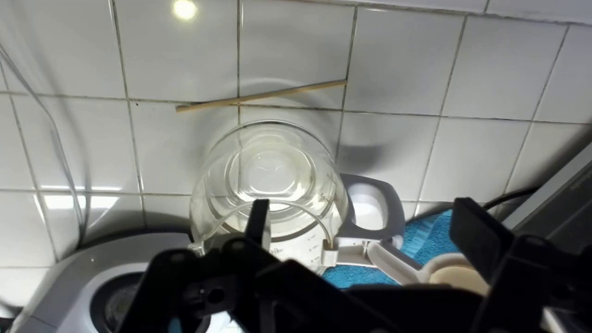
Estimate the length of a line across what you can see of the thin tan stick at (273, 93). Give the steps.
Physical span ≈ 18.2 cm
Edges: (176, 109), (346, 82)
Span in the image = √((346 − 176)² + (109 − 82)²) = 172 px
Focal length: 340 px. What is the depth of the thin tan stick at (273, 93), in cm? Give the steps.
Distance from the camera = focal length × physical span / span in the image = 340 × 18.2 / 172 = 36.0 cm
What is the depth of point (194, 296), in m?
0.106
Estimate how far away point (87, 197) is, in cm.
39.4
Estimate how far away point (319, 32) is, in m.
0.334
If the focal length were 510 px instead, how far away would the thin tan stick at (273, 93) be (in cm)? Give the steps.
Distance from the camera = focal length × physical span / span in the image = 510 × 18.2 / 172 = 54.0 cm
